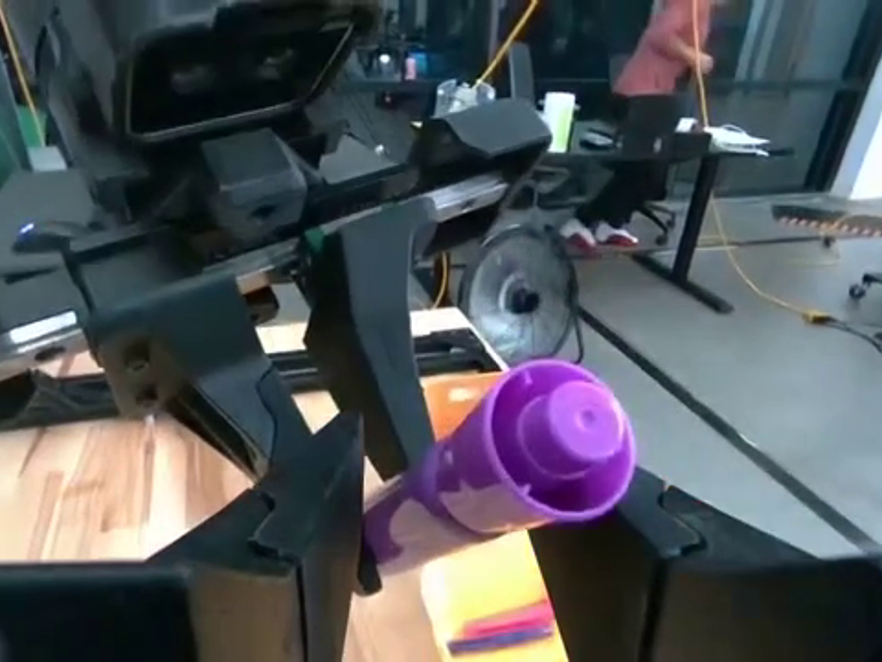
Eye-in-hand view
| sideways alignment to the purple marker at <531, 467> | right by 0.6 centimetres |
| depth at the purple marker at <531, 467> | 6.9 centimetres |
